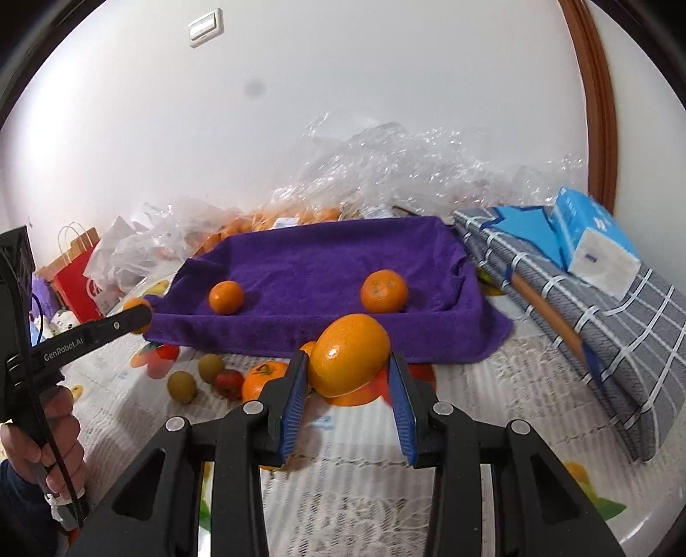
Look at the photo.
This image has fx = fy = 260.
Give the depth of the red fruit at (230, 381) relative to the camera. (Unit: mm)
174 millimeters
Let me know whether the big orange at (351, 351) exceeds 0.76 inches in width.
yes
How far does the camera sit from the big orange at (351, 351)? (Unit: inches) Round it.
4 inches
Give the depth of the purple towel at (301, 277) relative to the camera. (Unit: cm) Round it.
31 centimeters
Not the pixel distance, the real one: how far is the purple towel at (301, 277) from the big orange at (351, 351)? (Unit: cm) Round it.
21 centimeters
